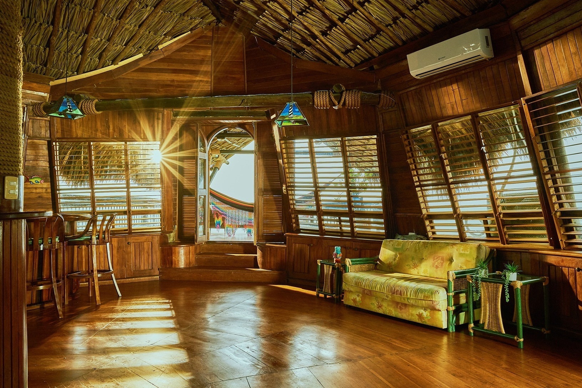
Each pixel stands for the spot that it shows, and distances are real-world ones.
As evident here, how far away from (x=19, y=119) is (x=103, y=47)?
4795 millimetres

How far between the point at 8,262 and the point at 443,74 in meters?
4.72

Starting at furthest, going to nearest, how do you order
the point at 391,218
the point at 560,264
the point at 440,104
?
1. the point at 391,218
2. the point at 440,104
3. the point at 560,264

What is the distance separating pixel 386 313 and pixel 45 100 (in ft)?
20.1

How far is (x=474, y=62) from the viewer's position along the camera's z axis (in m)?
4.75

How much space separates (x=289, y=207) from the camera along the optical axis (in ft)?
25.6

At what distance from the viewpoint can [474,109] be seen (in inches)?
199

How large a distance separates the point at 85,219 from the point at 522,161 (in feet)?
19.8

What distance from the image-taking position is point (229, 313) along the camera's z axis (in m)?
5.39

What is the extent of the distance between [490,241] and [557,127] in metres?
1.63

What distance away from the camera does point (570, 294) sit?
4.28m

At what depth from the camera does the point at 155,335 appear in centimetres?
441

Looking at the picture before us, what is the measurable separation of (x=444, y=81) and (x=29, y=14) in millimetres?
5302

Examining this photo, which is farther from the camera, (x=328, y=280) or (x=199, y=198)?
(x=199, y=198)

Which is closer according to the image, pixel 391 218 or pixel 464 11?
pixel 464 11

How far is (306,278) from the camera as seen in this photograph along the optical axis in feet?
24.4

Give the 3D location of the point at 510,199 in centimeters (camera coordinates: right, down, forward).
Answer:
(250, 6, 493)

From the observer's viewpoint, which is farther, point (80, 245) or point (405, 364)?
point (80, 245)

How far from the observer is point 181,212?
8.68 m

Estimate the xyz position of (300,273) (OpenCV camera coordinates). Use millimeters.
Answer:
(168, 1371, 7514)

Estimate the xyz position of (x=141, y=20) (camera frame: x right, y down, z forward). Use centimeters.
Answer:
(-227, -263, 679)

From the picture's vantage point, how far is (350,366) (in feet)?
11.6

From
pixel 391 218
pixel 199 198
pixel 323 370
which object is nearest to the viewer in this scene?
pixel 323 370
